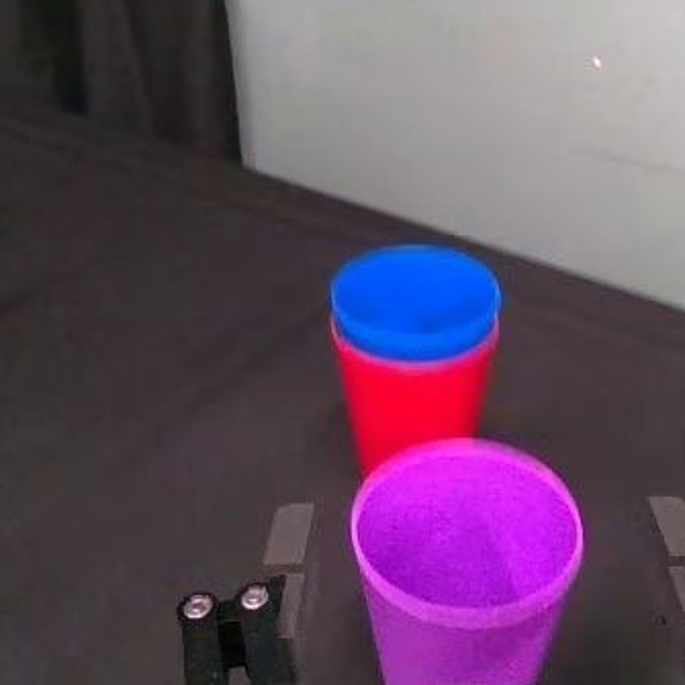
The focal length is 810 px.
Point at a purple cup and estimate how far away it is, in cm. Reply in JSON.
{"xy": [469, 534], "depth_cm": 26.4}
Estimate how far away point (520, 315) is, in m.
0.459
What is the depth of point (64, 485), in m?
0.342
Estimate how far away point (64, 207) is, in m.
0.567
